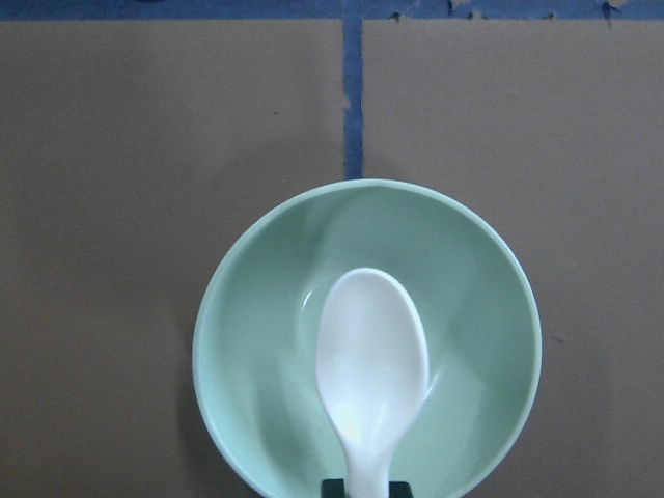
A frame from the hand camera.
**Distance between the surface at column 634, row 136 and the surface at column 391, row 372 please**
roughly 0.184 m

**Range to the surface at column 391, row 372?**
roughly 0.157 m

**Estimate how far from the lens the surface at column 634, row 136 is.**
roughly 0.241 m

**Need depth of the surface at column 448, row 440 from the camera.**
roughly 0.211 m

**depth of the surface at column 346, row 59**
roughly 0.231 m

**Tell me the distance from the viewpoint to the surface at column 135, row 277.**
roughly 0.232 m

